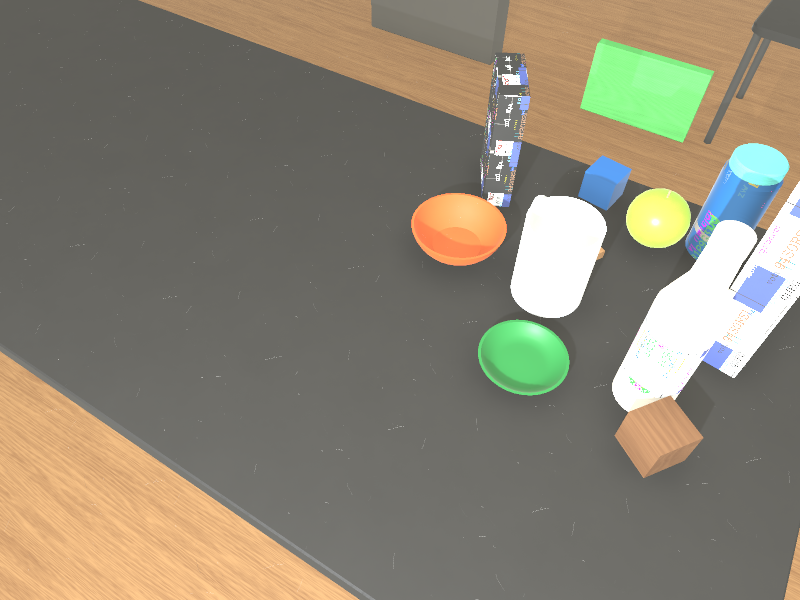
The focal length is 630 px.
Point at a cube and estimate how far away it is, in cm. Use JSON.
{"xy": [604, 182], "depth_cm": 80.3}
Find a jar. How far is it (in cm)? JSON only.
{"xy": [739, 192], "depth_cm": 67.7}
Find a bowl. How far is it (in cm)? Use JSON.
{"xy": [458, 228], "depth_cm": 79.8}
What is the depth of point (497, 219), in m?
0.771
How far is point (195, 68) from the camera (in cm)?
103.3
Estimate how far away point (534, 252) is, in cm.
65.4
